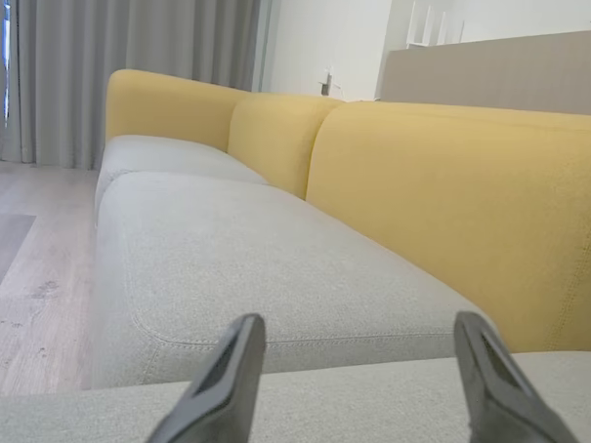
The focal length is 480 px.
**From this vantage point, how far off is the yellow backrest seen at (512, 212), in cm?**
77.8 cm.

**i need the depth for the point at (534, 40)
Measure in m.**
1.170 m.

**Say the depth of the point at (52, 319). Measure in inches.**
48.2 in.

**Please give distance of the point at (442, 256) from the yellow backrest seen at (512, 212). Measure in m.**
0.191 m.

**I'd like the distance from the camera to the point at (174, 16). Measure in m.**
3.397 m.

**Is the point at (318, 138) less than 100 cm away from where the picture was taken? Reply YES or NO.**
NO.

